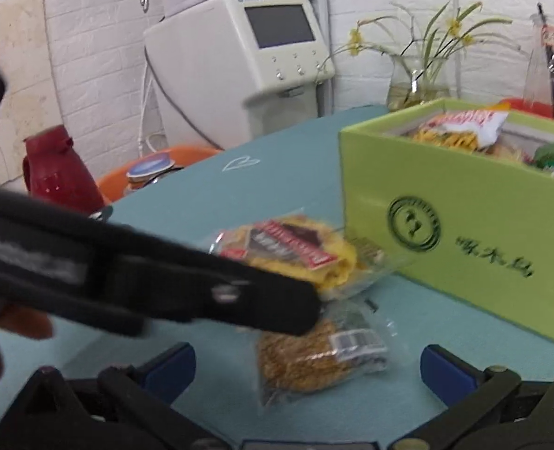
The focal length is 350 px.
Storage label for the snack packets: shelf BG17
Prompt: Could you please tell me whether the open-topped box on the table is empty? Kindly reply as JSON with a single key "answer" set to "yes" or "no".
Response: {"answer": "no"}

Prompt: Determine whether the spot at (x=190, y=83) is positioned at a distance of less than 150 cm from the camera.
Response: Yes.

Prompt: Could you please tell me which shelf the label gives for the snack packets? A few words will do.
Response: Shelf BG17

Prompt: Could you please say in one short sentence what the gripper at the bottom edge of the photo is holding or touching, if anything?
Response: The gripper is open and isn't holding anything.

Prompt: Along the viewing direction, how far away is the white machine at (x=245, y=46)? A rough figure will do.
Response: Approx. 58 cm.

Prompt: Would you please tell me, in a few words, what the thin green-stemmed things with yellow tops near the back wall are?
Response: Yellow flowers in a glass vase

